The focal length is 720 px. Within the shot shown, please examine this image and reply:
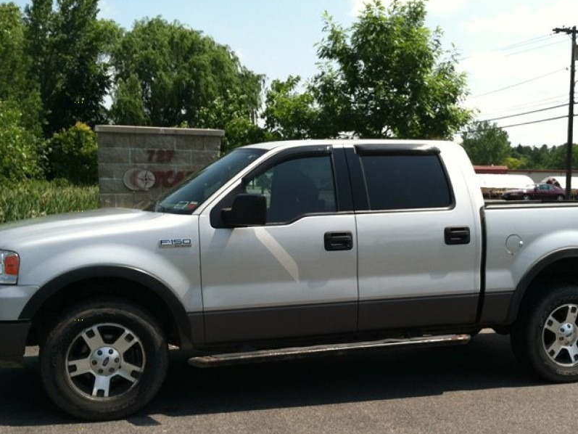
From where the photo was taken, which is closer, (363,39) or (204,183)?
(204,183)

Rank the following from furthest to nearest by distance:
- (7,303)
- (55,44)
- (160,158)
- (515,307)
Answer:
(55,44) → (160,158) → (515,307) → (7,303)

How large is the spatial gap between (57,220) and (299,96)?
32.5 ft

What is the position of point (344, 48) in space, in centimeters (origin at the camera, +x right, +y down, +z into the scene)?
(100, -304, 1311)

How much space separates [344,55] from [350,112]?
40.7 inches

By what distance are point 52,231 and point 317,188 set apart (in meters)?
1.98

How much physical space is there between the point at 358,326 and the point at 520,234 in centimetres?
158

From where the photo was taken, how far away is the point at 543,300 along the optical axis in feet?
19.8

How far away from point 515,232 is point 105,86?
51331mm

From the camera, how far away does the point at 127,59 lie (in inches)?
1790

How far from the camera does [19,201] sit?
1194cm

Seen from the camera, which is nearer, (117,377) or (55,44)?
(117,377)

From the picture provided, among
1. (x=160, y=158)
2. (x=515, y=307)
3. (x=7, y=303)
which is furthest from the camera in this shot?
(x=160, y=158)

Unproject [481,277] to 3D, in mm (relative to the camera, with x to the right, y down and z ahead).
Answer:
(1576, 494, 5843)

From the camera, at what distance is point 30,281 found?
4880 millimetres

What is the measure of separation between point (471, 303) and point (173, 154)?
6.76m

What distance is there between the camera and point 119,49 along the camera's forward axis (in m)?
46.4

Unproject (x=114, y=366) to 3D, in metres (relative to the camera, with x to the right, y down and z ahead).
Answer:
(-1.23, 1.05, 5.06)

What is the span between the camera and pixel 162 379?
5.17 m

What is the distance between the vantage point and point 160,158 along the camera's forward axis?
450 inches

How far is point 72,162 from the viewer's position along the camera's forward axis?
144ft

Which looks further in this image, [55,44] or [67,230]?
[55,44]

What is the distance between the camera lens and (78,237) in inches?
197
